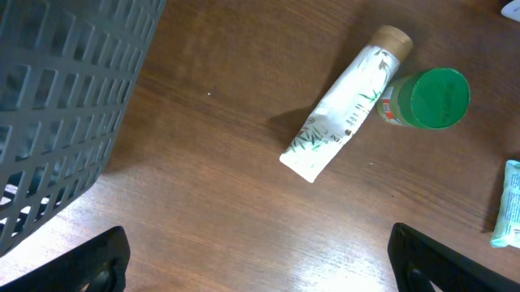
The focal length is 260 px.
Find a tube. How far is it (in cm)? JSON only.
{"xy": [340, 113], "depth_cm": 33.4}
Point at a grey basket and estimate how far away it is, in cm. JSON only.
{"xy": [75, 43], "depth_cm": 17.7}
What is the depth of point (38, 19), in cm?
14.0
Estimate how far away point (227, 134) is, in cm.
36.2
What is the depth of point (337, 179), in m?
0.377
